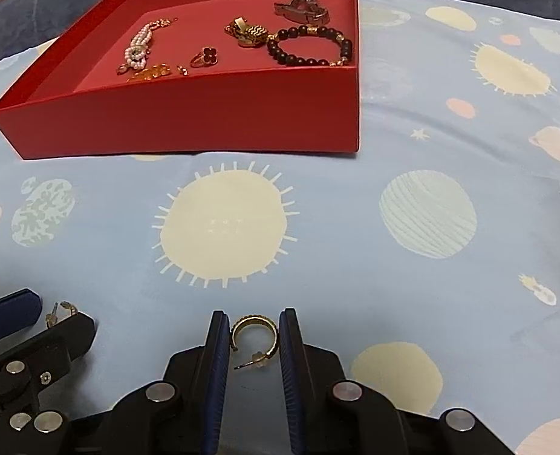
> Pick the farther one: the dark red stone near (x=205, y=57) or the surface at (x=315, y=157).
The dark red stone near (x=205, y=57)
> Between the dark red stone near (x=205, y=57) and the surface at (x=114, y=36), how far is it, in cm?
14.3 centimetres
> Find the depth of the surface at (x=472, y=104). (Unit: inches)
7.8 inches
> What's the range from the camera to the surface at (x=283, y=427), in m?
0.117 metres
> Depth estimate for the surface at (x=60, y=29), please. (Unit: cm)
74.0 centimetres
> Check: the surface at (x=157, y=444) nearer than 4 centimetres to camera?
No
